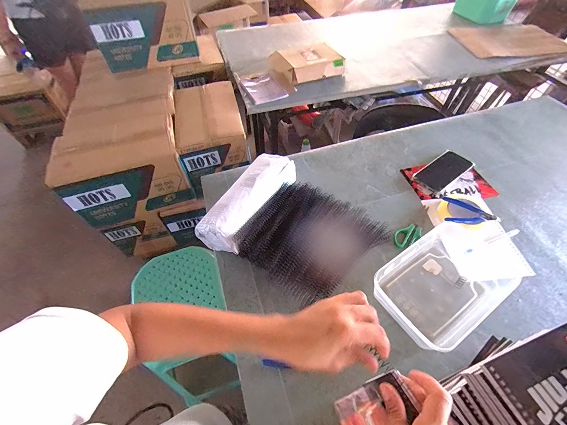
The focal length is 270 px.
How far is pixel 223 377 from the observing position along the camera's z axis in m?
1.05

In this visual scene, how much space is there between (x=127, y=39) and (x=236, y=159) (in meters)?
1.06

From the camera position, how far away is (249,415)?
0.42 m

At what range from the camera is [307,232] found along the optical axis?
1.731 feet

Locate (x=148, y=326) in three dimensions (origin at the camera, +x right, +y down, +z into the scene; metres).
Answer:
(-0.159, 0.135, 0.316)

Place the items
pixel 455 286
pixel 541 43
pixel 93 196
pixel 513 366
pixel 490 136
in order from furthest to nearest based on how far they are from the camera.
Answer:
pixel 541 43, pixel 93 196, pixel 490 136, pixel 455 286, pixel 513 366

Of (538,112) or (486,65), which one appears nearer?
(538,112)

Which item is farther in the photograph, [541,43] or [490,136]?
[541,43]

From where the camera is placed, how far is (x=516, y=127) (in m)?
0.86

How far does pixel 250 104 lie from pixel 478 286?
105.6 centimetres

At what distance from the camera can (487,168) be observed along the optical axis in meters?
0.74

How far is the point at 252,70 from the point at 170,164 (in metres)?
0.75

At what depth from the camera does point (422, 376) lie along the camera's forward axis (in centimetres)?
26.8

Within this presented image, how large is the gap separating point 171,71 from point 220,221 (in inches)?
53.27

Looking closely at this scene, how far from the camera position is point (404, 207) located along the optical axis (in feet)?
2.16

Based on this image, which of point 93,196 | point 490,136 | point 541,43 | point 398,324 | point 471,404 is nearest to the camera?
point 471,404

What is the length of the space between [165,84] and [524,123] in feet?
5.63

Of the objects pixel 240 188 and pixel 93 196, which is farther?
pixel 93 196

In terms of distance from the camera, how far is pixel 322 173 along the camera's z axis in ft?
2.41

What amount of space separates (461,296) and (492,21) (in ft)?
7.57

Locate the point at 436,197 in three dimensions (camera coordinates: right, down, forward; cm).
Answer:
(38.8, -3.9, 67.7)

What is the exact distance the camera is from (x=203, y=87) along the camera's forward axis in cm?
135.2

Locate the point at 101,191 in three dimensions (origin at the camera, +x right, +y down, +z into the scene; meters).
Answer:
(-0.749, -0.085, 1.100)
